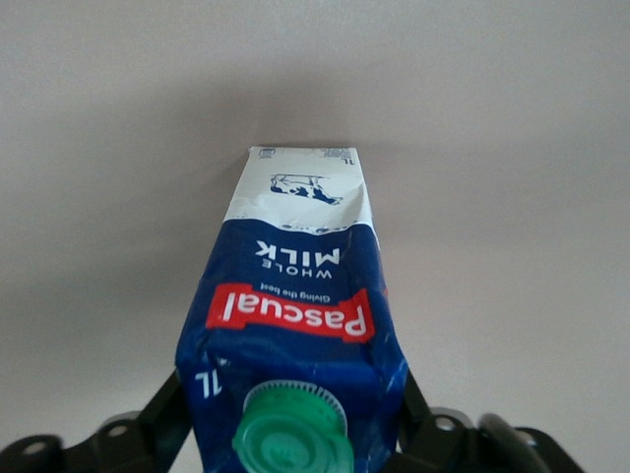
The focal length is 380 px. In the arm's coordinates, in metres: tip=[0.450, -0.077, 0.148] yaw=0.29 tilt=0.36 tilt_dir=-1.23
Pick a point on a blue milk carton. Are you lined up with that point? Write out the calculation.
Blue milk carton: at (291, 365)
Going straight down, the gripper lands at: (296, 223)
Gap right in the image ≈ 0.003 m
Gap up in the image ≈ 0.045 m, ignoring height (the point only appears below the landing spot because of the viewpoint)
Image right, in the arm's axes = (cos(yaw), sin(yaw)) = (cos(0.29), sin(0.29)) = (0.958, 0.286)
Image up, in the arm's axes = (-sin(yaw), cos(yaw)) = (-0.286, 0.958)
Move = gap right × image right + gap up × image up = 0.003 × (0.958, 0.286) + 0.045 × (-0.286, 0.958) = (-0.010, 0.044) m
Target = tip + move = (0.450, -0.077) + (-0.010, 0.044) = (0.440, -0.033) m
Length of the move = √((-0.010)² + 0.044²) = 0.045 m
Lined up (within 0.02 m)? 0.045 ≥ 0.02, so no
